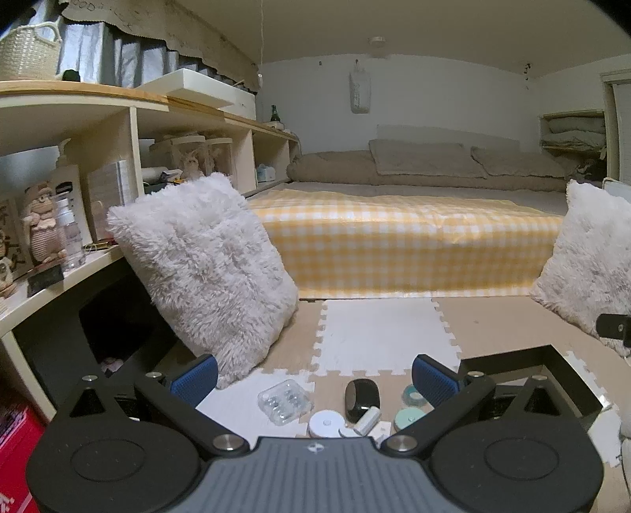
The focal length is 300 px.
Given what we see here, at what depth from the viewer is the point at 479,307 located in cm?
67.1

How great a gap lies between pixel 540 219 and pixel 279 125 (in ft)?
4.30

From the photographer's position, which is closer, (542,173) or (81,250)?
(81,250)

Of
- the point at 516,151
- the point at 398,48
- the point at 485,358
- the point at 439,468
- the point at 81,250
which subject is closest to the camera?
the point at 439,468

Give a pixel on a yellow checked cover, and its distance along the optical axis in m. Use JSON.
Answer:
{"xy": [410, 245], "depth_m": 0.668}

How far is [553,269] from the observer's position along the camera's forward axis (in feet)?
1.96

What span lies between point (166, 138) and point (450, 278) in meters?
0.88

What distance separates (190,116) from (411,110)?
172.0 centimetres

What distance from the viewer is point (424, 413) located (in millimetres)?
385

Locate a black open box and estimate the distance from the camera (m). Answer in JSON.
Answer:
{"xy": [513, 357], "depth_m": 0.408}

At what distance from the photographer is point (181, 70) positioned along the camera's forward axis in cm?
44.3

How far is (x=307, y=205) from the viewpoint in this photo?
0.71 metres

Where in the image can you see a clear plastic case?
[284,401]

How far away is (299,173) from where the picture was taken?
167.2cm

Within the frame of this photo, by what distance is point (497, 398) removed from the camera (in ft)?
0.26

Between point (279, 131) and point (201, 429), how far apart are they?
1.64 m

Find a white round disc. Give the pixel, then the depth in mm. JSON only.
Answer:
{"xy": [326, 424], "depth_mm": 385}

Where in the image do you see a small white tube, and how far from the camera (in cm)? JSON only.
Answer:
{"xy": [368, 419], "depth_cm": 35.5}

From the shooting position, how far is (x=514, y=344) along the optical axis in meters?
0.52

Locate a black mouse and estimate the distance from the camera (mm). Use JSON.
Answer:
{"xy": [361, 399], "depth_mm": 409}

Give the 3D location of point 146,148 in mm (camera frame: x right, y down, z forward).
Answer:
(-514, -427, 726)

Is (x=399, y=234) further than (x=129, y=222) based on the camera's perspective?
Yes

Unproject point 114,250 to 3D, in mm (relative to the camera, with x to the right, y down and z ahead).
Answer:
(-325, -61, 399)
